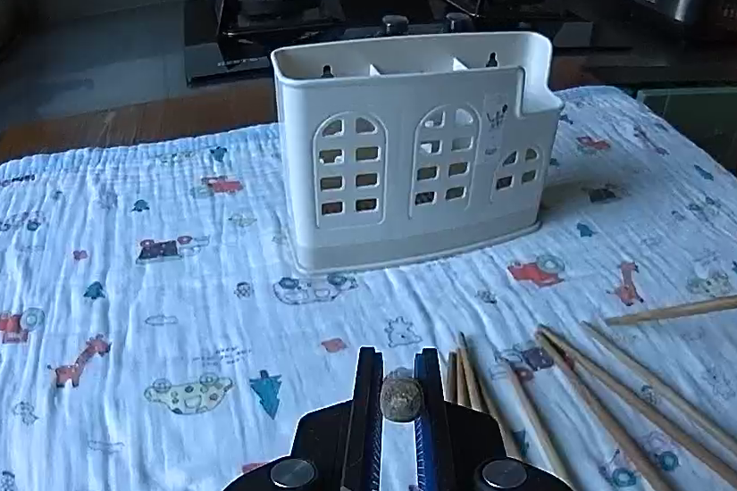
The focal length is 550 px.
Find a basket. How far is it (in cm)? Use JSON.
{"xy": [416, 146], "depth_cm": 33.6}
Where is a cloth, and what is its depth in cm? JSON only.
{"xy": [118, 332], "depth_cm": 32.1}
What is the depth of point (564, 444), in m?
0.275
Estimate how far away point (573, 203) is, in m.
0.461
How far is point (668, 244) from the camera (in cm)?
42.3
